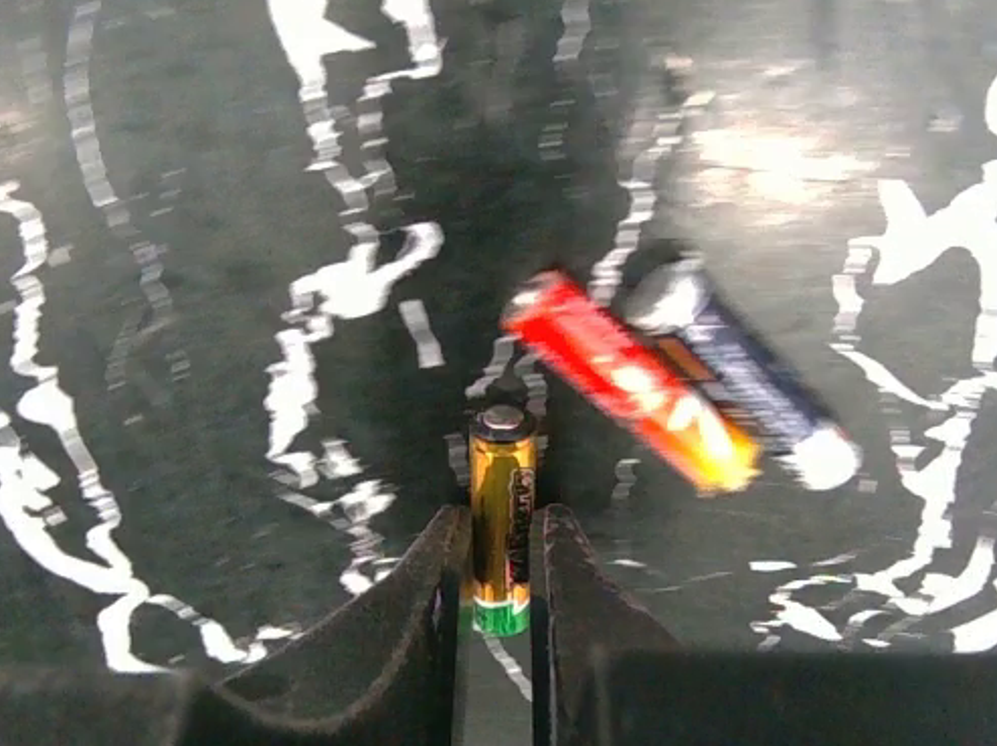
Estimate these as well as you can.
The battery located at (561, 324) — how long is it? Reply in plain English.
Somewhere around 2 in.
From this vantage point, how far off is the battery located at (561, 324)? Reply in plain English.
Looks like 5 in.
